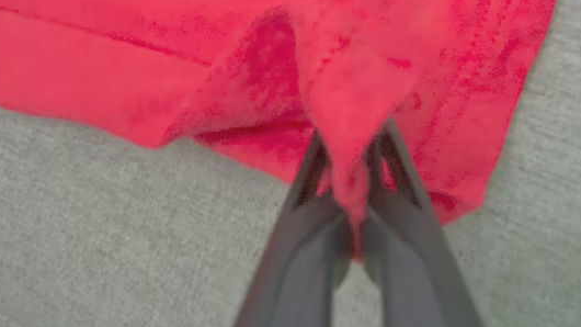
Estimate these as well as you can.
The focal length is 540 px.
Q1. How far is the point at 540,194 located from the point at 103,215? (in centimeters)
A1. about 12.1 cm

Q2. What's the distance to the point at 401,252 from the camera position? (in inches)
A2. about 2.8 in

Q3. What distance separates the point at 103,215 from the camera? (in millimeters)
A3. about 164 mm

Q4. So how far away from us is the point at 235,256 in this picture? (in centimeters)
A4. about 15.0 cm

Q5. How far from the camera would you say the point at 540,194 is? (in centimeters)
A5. about 12.8 cm

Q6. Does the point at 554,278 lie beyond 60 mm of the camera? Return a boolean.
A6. true

